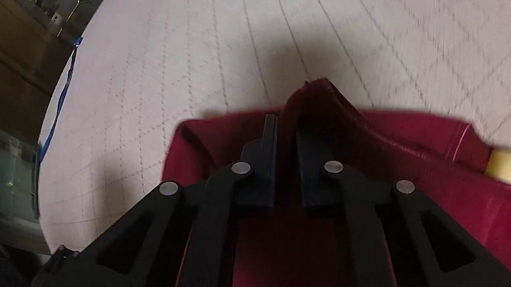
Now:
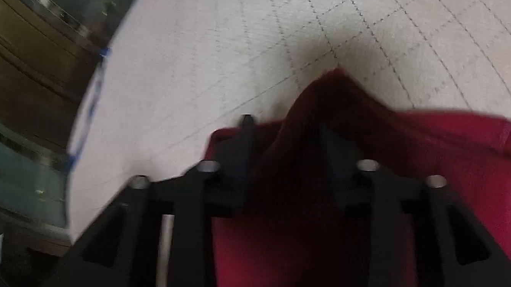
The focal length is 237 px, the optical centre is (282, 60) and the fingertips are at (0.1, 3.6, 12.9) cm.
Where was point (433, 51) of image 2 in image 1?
[396, 54]
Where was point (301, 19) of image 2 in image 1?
[269, 16]
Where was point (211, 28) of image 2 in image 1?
[183, 21]
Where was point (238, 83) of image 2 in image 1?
[205, 76]
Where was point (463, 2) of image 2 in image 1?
[429, 8]
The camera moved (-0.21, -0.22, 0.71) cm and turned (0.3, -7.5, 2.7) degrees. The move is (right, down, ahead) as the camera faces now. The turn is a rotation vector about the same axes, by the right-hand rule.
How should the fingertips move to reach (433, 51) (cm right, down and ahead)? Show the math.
Same point in image 1: (396, 54)
Lens distortion: too large to triangulate
Estimated depth ≈ 13.9 cm
Right of the camera ≈ 10.5 cm
Down from the camera ≈ -0.6 cm
Offset = (right, down, depth) - fingertips = (10.5, -0.6, 13.9) - (0.1, 3.6, 12.9) = (10.4, -4.2, 1.0) cm
Would closing now pinch that exact spot? no
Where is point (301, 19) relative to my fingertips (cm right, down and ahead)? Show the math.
Same point in image 1: (269, 16)
Lens distortion: small
Without the rotation = (269, 16) rotated by (-0.3, 7.5, -2.7) degrees = (298, 17)
Parallax in x = 298 - 301 = -3 px, too small to triangulate
Estimated depth ≈ 20.1 cm
Right of the camera = (x - centre x) · depth / focal length = (301 - 282) · 20.1 / 237 = 1.6 cm
Down from the camera = (y - centre y) · depth / focal length = (19 - 60) · 20.1 / 237 = -3.5 cm
Offset = (right, down, depth) - fingertips = (1.6, -3.5, 20.1) - (0.1, 3.6, 12.9) = (1.5, -7.1, 7.2) cm
Would closing now pinch that exact spot? no
